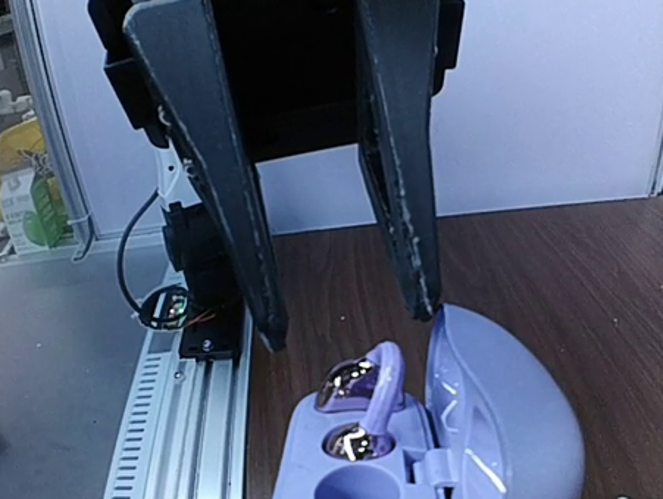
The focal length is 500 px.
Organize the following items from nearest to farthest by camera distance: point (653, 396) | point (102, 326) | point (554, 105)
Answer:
point (653, 396) → point (102, 326) → point (554, 105)

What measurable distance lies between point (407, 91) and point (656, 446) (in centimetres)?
43.4

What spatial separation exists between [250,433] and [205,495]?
75 millimetres

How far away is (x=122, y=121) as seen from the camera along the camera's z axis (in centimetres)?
67.5

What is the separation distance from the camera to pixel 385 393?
8.7 cm

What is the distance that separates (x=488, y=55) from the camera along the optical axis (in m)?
0.664

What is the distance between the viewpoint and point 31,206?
711 millimetres

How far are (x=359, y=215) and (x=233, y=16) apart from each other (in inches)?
25.88

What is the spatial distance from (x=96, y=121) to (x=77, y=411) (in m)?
0.425

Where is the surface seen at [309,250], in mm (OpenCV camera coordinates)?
(-30, 2, 684)

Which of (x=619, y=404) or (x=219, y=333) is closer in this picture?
(x=619, y=404)

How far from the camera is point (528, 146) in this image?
742mm

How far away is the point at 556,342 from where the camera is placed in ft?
1.601

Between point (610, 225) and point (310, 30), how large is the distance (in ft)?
2.314

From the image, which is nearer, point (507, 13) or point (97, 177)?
point (507, 13)

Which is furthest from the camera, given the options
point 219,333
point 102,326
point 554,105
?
point 554,105

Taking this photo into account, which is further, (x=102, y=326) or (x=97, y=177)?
(x=97, y=177)

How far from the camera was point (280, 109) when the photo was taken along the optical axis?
0.464ft

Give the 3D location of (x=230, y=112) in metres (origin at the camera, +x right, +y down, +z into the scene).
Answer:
(-0.020, -0.027, 0.095)

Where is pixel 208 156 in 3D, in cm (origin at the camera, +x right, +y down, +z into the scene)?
(-2.4, -1.8, 9.3)

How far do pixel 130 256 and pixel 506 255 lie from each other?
53.9cm

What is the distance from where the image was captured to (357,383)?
0.095 metres

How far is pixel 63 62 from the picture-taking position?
2.027 feet
